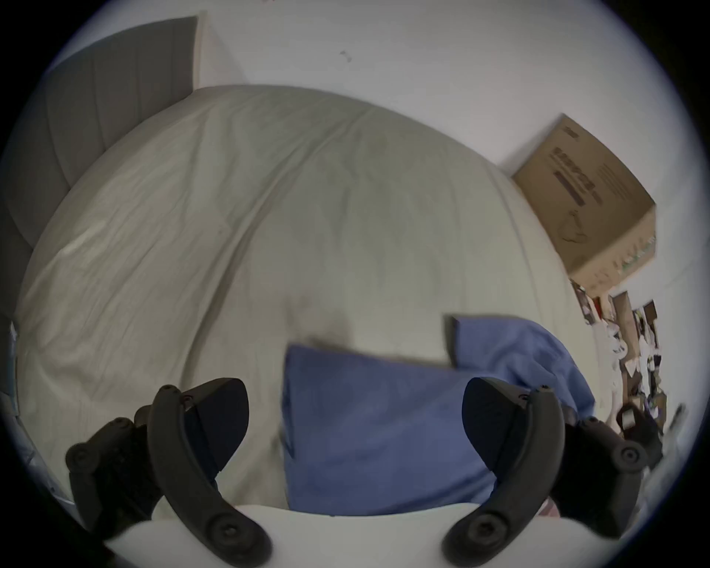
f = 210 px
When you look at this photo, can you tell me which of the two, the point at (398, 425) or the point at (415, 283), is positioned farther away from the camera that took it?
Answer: the point at (415, 283)
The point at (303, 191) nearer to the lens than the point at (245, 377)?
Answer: no
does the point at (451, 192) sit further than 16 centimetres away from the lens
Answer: yes
